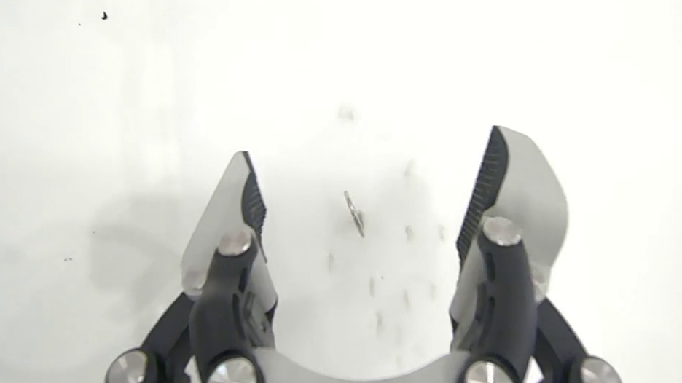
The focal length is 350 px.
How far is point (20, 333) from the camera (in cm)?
12.5
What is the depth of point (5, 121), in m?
0.136
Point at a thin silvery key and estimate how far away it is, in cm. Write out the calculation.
Position in the image: (353, 213)
Edge pixels: (346, 191), (364, 233)
Size in pixels = sqrt((364 - 346)^2 + (233 - 191)^2) = 46 px
Real size: about 2.1 cm
Distance from the camera = focal length * real size / size in pixels = 350 * 2.1 / 46 = 16.0 cm
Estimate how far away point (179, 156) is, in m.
0.147
